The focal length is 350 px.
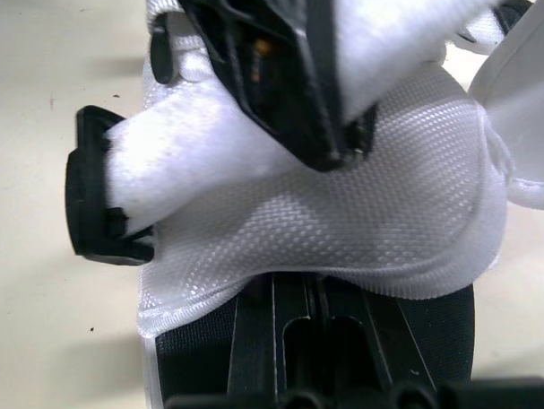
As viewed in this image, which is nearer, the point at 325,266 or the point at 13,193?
the point at 325,266

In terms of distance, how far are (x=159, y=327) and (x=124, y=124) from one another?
0.155 feet

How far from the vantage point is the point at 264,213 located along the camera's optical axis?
6.6cm

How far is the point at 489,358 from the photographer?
107 mm

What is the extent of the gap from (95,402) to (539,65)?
0.426 ft

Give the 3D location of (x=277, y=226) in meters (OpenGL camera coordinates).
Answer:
(0.001, -0.004, -0.065)

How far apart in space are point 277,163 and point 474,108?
0.048 meters

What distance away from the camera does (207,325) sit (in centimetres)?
8.2

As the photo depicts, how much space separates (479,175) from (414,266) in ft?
0.080

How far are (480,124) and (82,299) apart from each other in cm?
10.9

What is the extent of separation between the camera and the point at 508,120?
8.5 cm

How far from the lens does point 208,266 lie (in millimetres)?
70

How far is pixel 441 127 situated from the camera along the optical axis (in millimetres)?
70

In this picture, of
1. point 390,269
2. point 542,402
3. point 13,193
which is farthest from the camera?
point 13,193

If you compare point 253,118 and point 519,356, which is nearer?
point 253,118

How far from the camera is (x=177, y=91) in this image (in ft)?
0.228

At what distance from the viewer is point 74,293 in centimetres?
9.6

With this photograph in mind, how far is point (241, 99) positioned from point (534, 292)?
0.129 meters

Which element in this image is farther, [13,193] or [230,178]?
[13,193]

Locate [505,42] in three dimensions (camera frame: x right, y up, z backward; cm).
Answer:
(5.4, 3.8, -8.1)

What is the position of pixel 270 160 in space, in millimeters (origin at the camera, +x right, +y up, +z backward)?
(0, 7, -60)

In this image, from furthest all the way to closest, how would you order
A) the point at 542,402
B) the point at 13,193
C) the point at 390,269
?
the point at 13,193 > the point at 390,269 > the point at 542,402

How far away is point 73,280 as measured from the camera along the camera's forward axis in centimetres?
9.8
